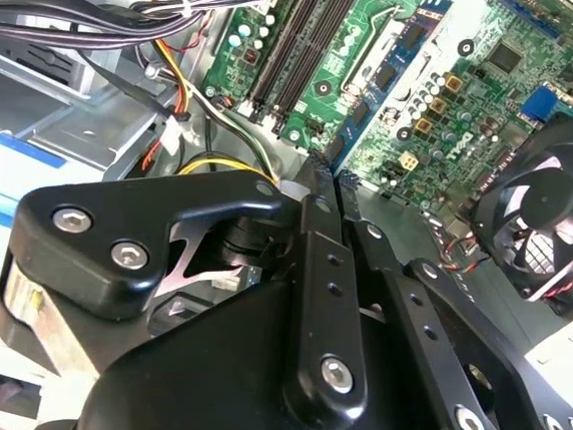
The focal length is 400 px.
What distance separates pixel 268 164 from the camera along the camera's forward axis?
319 millimetres

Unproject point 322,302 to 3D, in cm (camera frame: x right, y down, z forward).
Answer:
(0.7, 1.7, 7.8)

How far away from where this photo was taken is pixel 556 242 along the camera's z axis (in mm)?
220

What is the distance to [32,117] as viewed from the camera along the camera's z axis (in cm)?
17.9

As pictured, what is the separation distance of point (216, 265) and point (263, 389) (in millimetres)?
49

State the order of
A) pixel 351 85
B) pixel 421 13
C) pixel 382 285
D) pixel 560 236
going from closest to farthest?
pixel 382 285
pixel 421 13
pixel 560 236
pixel 351 85

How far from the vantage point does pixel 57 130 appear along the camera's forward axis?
182 mm

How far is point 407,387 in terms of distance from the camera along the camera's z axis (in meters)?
0.074

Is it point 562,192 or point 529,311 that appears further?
point 529,311

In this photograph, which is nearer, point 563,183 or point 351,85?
point 563,183

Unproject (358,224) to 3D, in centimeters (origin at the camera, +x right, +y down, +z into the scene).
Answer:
(2.3, 0.3, 12.6)

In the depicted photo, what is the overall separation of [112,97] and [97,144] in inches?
2.20

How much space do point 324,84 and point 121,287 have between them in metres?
0.257

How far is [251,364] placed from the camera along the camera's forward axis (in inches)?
2.63

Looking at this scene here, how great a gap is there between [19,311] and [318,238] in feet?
0.213

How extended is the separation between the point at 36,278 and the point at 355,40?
0.859ft

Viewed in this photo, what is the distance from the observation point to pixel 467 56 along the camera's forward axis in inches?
11.06

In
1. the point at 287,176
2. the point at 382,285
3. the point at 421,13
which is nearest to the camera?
the point at 382,285

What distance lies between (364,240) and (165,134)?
154mm

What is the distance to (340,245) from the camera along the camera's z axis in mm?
102

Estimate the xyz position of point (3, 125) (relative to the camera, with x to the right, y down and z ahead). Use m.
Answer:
(-0.117, -0.037, 0.163)

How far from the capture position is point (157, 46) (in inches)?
10.40

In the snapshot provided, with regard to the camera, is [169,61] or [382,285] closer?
[382,285]
